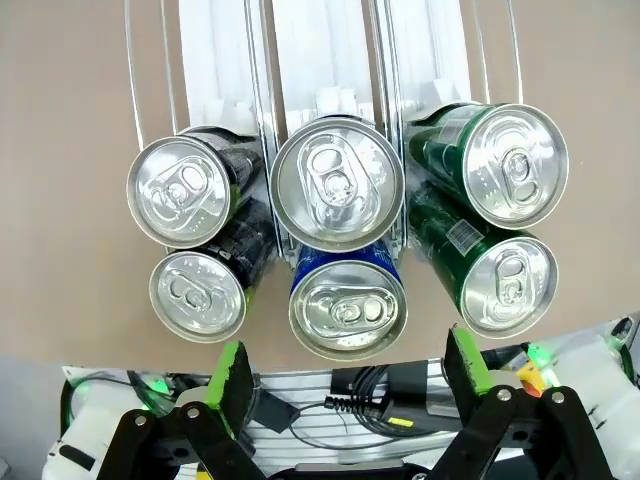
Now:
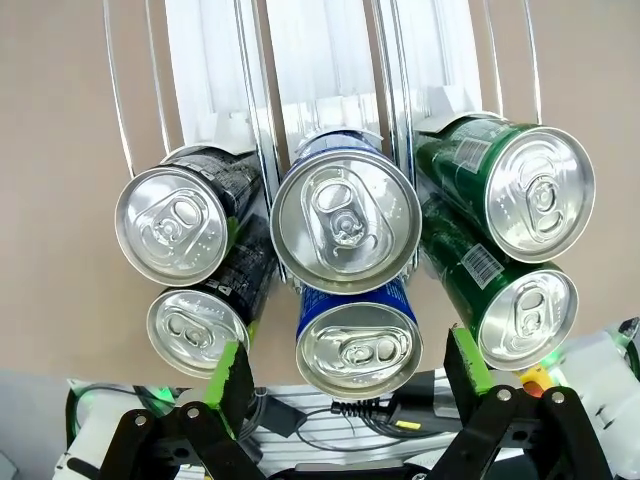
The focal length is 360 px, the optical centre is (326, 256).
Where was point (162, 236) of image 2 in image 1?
[170, 200]
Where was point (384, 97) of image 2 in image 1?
[379, 91]
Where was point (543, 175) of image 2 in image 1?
[517, 147]
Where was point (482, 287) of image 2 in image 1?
[464, 254]
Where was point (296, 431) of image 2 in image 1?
[289, 427]
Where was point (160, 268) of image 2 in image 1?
[166, 231]
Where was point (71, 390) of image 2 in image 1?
[67, 381]
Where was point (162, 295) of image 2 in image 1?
[166, 257]
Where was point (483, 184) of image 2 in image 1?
[461, 155]
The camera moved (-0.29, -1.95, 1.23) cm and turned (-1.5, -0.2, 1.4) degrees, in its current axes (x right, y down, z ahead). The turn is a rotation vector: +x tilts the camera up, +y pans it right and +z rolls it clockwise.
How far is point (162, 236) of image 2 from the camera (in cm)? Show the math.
In image 1: (170, 200)
Lens distortion: too large to triangulate
Depth ~ 14.0 cm
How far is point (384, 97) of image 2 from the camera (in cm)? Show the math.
In image 1: (379, 91)
Lens distortion: too large to triangulate
Depth ~ 22.9 cm
